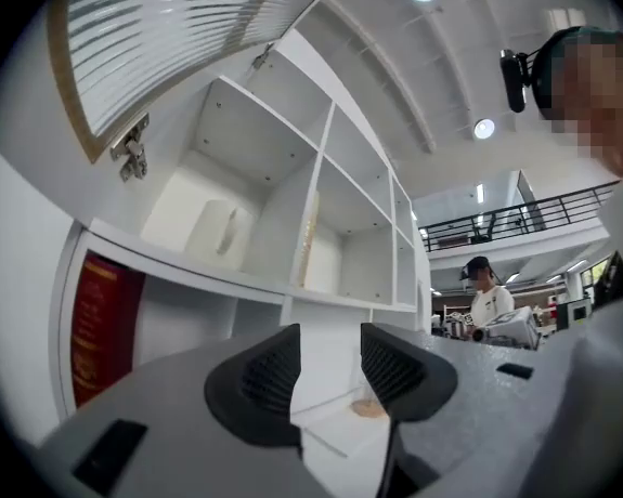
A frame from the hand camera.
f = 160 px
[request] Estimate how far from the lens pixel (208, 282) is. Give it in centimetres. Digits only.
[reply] 17.5
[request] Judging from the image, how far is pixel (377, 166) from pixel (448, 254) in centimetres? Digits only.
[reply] 398.6
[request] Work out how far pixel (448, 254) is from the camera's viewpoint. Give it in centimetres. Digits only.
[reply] 321.5
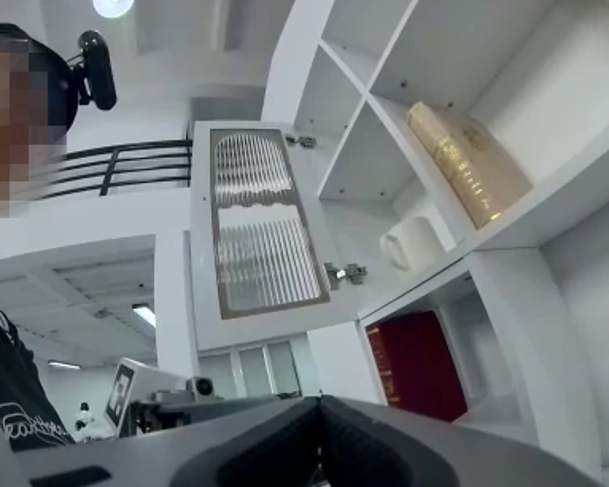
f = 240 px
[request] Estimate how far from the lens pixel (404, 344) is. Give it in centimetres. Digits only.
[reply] 38.0
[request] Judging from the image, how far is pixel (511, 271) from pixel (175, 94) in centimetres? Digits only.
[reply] 416.3
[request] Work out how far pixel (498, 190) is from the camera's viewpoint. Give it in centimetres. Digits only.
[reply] 24.1
